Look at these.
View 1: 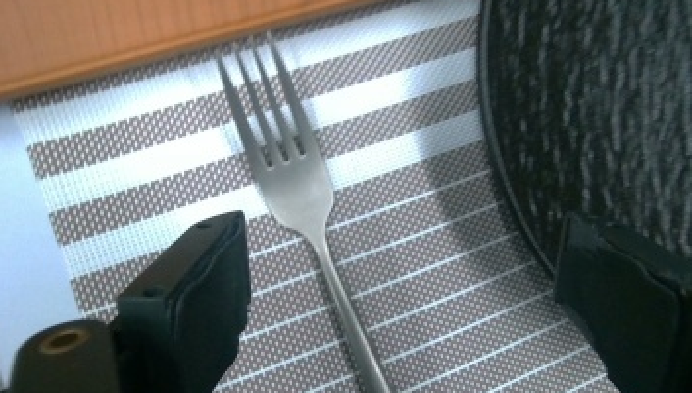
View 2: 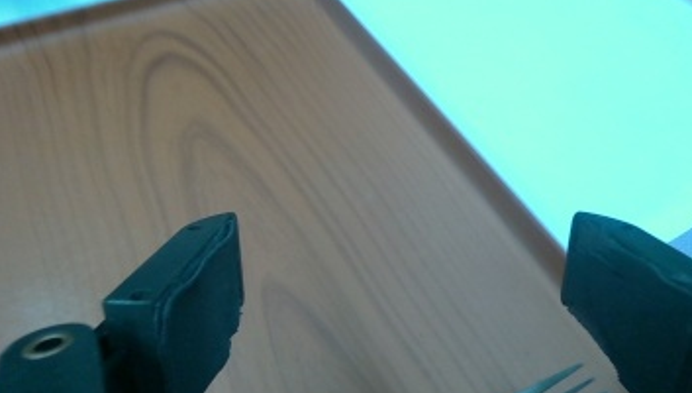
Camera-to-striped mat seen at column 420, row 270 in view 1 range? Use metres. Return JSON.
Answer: {"answer_m": 0.153}
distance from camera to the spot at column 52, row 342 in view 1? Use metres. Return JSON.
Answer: {"answer_m": 0.063}
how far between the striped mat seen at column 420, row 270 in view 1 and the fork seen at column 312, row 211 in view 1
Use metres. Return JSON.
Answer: {"answer_m": 0.044}
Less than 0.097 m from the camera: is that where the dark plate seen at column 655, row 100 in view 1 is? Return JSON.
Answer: {"answer": false}
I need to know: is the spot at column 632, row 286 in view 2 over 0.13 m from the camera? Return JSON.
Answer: {"answer": false}
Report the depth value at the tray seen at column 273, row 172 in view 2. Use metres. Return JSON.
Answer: {"answer_m": 0.221}
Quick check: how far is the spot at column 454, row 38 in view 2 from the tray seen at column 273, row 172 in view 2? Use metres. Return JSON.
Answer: {"answer_m": 0.161}
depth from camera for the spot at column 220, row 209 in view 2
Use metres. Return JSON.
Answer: {"answer_m": 0.208}
